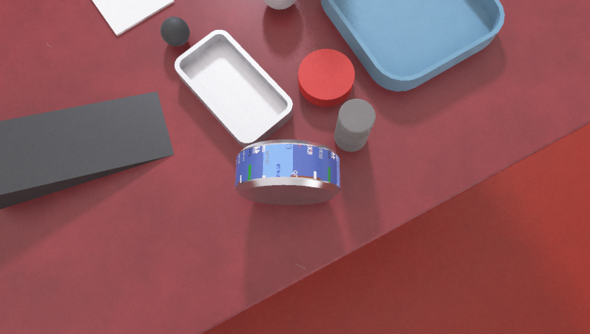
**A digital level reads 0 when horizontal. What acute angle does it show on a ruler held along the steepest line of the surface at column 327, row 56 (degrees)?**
0

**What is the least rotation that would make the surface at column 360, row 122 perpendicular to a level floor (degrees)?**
90

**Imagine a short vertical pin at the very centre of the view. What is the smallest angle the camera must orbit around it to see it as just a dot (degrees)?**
16

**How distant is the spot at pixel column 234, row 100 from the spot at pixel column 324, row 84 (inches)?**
3.4

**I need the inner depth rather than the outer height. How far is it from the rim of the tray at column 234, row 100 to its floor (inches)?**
0.5

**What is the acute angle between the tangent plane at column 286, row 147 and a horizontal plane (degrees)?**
1

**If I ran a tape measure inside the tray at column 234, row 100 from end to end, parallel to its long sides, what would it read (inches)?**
4.1

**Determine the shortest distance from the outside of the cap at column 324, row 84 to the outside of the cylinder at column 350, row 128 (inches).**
0.8

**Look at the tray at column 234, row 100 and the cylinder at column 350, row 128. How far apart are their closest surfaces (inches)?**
1.7

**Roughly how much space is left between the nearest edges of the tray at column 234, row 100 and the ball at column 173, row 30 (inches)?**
0.5

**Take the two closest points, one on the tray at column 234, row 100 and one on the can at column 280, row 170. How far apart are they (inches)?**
0.8

